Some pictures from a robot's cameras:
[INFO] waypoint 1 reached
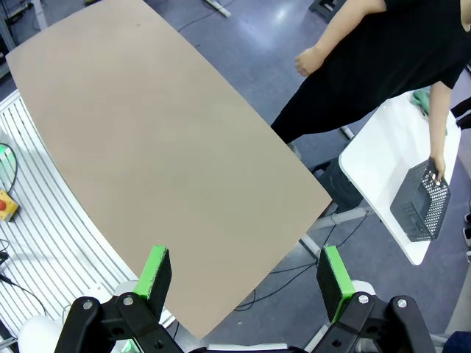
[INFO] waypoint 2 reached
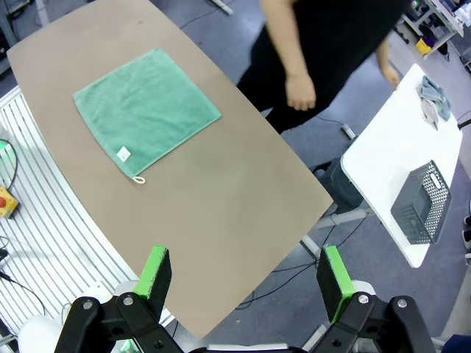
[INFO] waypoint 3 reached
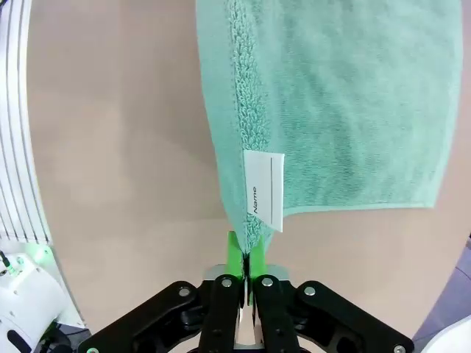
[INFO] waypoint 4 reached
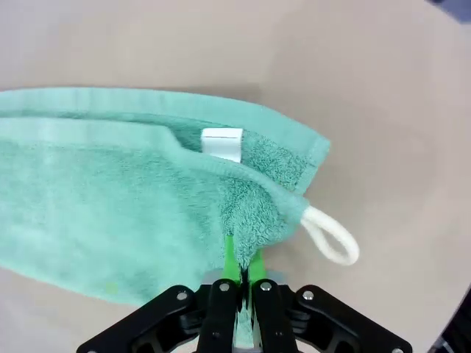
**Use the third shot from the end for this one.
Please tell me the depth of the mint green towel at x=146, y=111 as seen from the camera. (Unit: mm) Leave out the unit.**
741

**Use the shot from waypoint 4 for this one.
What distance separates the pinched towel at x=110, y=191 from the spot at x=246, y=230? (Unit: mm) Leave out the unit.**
100

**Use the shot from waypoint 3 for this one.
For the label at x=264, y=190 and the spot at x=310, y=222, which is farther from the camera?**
spot at x=310, y=222

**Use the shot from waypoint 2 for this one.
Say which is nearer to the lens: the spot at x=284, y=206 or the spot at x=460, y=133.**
spot at x=284, y=206

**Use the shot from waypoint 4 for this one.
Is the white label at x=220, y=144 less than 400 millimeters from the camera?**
Yes

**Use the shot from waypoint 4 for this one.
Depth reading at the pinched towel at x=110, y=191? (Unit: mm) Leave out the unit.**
174

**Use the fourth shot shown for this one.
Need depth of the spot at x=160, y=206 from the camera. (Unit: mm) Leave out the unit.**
173

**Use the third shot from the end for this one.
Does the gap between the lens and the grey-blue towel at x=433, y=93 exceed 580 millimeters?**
Yes

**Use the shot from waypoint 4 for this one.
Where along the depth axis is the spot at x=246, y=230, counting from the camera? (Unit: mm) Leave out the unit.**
148

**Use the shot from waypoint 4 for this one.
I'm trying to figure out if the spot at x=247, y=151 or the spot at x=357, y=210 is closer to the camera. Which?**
spot at x=247, y=151

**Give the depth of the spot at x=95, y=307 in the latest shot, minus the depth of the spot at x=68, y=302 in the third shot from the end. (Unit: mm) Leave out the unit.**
-411

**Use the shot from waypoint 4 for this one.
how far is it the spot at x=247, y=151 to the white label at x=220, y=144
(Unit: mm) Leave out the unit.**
17

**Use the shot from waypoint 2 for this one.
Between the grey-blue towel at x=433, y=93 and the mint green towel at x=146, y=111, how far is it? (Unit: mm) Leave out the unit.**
1593

